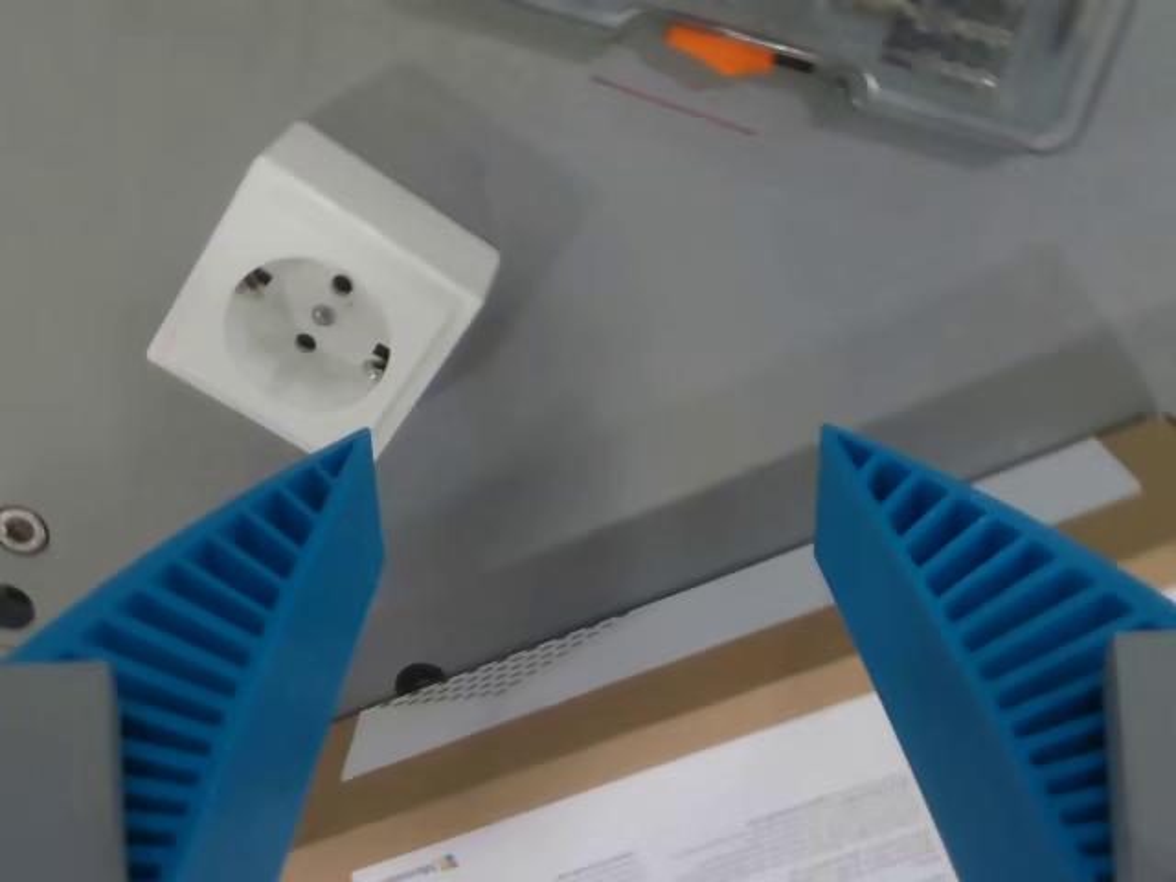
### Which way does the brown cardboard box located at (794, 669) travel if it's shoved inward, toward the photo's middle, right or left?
Left.

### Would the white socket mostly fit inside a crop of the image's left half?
Yes.

